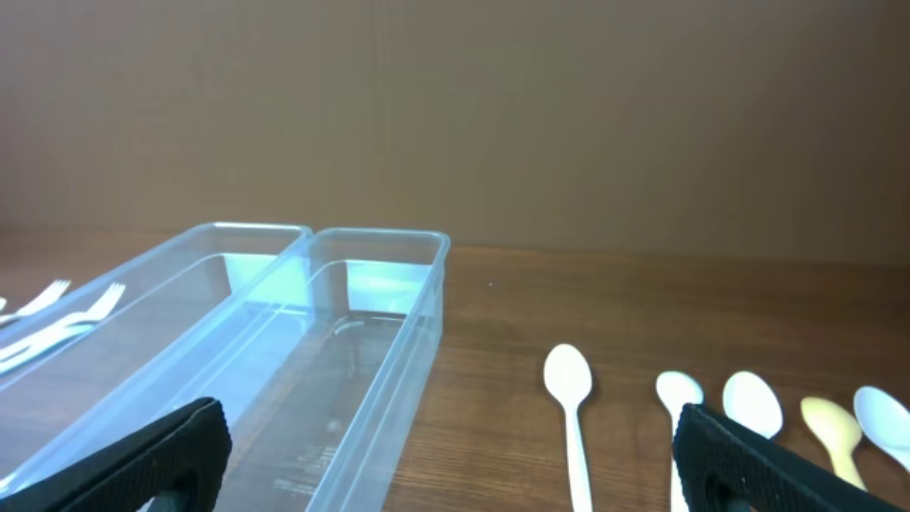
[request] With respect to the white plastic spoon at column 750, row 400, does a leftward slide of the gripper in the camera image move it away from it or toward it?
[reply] Away from it
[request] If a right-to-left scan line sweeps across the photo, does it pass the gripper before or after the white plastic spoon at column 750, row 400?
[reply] After
